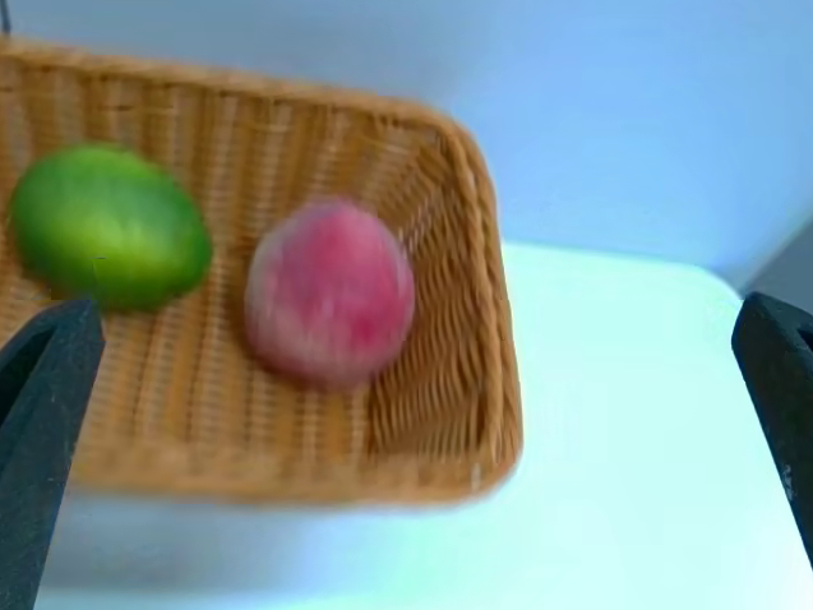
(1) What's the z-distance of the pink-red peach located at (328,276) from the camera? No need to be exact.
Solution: 13 inches from the camera.
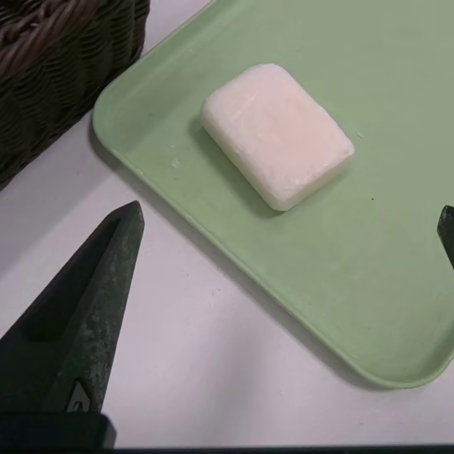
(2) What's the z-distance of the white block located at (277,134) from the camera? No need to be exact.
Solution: 9 inches from the camera.
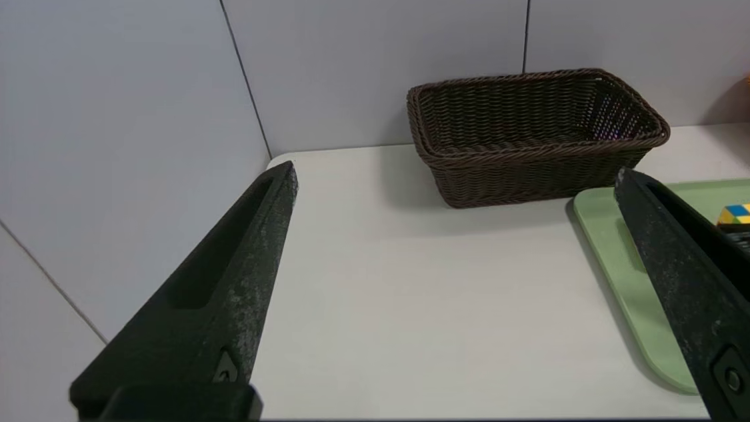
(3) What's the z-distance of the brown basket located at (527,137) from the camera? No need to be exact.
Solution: 26 inches from the camera.
